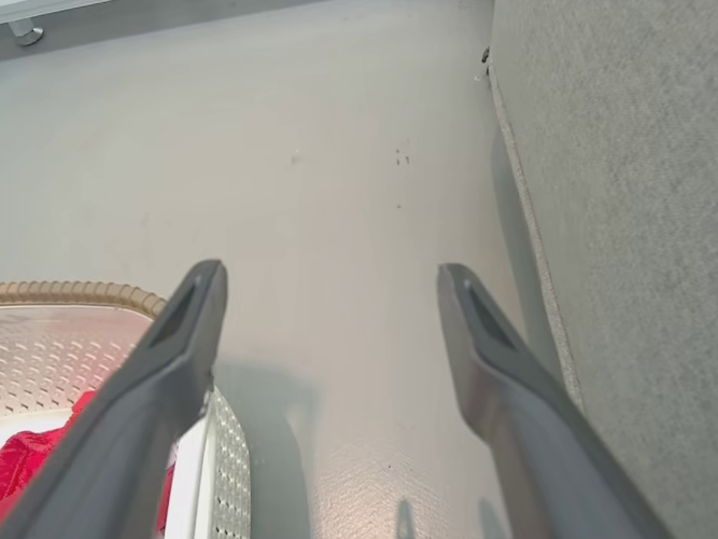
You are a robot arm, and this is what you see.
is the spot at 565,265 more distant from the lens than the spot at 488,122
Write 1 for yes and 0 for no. 0
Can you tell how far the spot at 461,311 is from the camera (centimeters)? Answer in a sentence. From where the picture was taken, the spot at 461,311 is about 9.8 cm away.
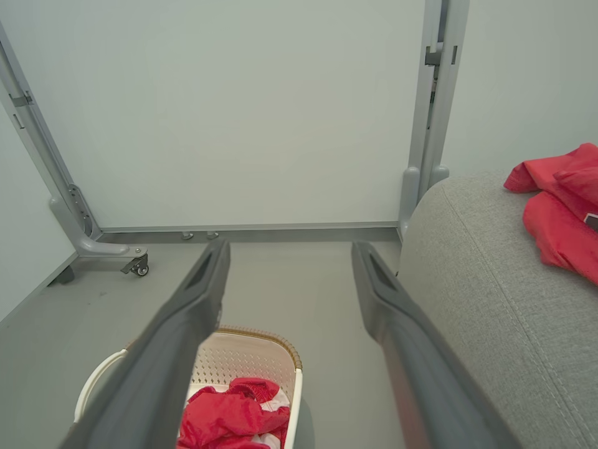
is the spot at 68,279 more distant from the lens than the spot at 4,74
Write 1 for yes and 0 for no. 1
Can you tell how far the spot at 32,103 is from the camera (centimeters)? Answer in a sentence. From where the picture was taken, the spot at 32,103 is about 70.1 cm away.
